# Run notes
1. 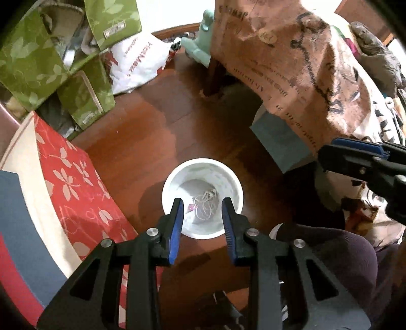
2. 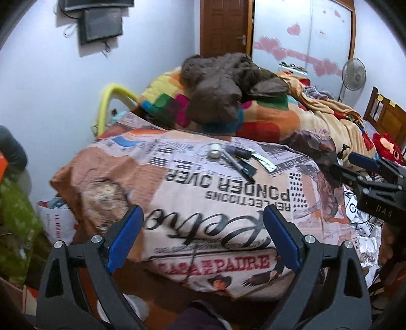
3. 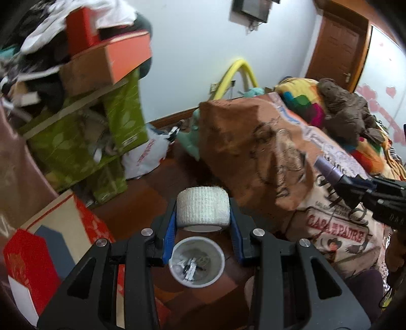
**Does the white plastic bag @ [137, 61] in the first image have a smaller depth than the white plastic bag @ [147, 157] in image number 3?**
yes

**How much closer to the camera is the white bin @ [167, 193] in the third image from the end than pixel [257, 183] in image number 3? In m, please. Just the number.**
0.070

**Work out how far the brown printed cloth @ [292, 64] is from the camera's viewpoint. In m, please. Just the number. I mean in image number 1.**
0.215

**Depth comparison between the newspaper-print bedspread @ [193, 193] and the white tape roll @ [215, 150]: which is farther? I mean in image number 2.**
white tape roll

